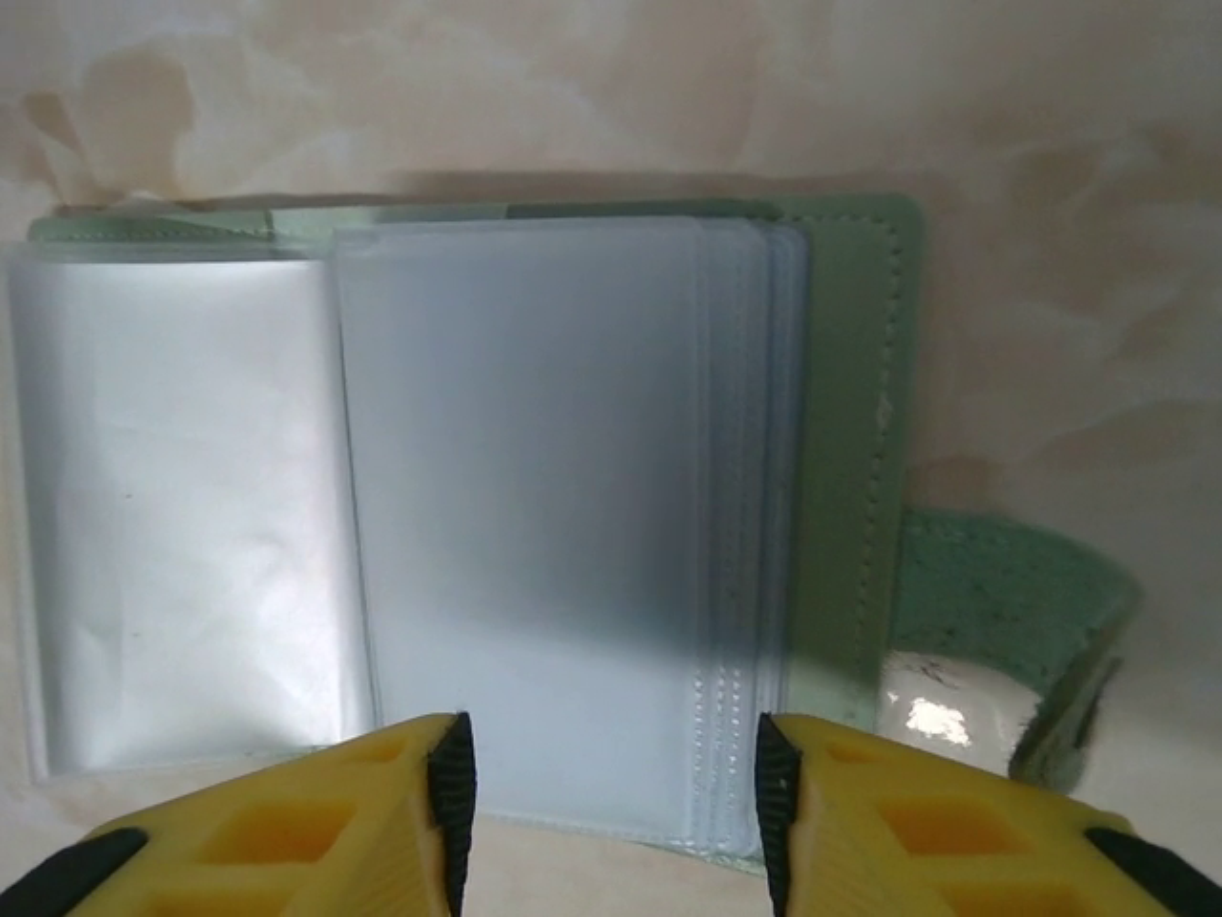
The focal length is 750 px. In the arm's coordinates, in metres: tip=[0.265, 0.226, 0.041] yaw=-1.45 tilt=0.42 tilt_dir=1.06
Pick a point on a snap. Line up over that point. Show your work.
Snap: pixel (993, 631)
Going straight down, the gripper lands at: (667, 667)
Offset right in the picture ≈ 0.045 m
Offset up in the picture ≈ 0.010 m
Picture right, in the arm's axes = (cos(yaw), sin(yaw)) = (cos(-1.45), sin(-1.45)) = (0.121, -0.993)
Picture up, in the arm's axes = (-sin(yaw), cos(yaw)) = (0.993, 0.121)
Move = offset right × picture right + offset up × picture up = 0.045 × (0.121, -0.993) + 0.010 × (0.993, 0.121) = (0.015, -0.043) m
New position = tip + move = (0.265, 0.226) + (0.015, -0.043) = (0.280, 0.183) m
Length of the move = √(0.015² + (-0.043)²) = 0.046 m
Lined up already (within 0.02 m)? 0.046 ≥ 0.02, so no
